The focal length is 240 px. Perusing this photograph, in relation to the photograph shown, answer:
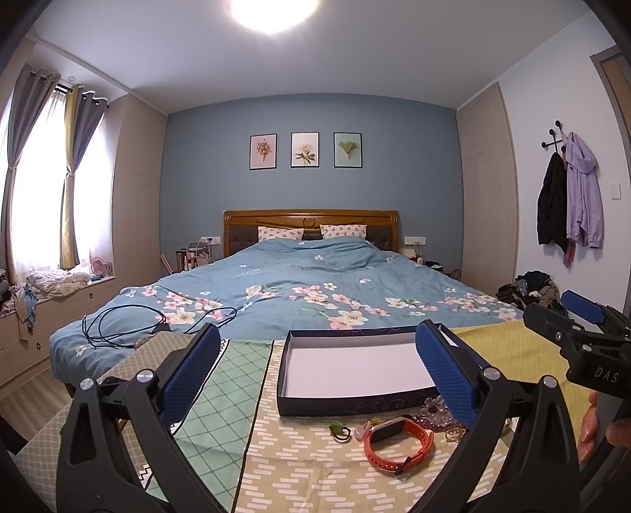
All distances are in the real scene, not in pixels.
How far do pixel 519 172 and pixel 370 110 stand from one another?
5.582ft

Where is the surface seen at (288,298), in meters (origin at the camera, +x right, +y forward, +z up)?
(-0.096, 0.795, -0.146)

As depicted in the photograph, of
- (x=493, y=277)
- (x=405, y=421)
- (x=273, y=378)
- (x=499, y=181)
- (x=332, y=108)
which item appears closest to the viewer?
(x=405, y=421)

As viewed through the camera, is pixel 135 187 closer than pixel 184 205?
Yes

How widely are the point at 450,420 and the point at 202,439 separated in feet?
0.911

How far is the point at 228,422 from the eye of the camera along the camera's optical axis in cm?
21.7

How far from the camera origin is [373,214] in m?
2.389

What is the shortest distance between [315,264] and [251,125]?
6.008ft

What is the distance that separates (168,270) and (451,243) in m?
3.316

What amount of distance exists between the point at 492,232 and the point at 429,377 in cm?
226.9

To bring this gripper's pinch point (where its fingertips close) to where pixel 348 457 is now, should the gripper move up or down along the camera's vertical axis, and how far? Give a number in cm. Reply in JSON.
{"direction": "down", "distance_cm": 16.4}

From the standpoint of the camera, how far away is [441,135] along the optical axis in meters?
2.346

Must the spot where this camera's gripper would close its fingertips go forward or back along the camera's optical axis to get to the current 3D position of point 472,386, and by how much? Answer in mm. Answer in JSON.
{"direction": "back", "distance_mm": 72}

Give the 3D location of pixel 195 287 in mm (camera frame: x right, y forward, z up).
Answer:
(-614, 1107, -164)

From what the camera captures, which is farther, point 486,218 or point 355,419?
point 486,218

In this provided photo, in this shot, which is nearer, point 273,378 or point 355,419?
point 355,419

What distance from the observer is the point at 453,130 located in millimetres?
2330

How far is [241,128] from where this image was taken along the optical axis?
2378mm

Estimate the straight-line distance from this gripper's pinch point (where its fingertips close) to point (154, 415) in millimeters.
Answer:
98

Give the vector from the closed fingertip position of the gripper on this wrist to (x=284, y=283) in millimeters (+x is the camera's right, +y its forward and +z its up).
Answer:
(-139, 890, -86)

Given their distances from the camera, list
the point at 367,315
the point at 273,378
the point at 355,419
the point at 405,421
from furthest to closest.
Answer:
the point at 367,315 → the point at 273,378 → the point at 355,419 → the point at 405,421

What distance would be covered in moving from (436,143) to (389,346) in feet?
8.960

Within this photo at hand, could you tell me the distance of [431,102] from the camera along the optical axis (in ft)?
7.415

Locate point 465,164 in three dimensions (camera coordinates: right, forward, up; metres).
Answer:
(1.714, 2.307, 1.052)

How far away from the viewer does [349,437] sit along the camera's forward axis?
0.671 feet

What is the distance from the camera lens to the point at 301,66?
178.7 cm

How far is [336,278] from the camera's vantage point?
1232 millimetres
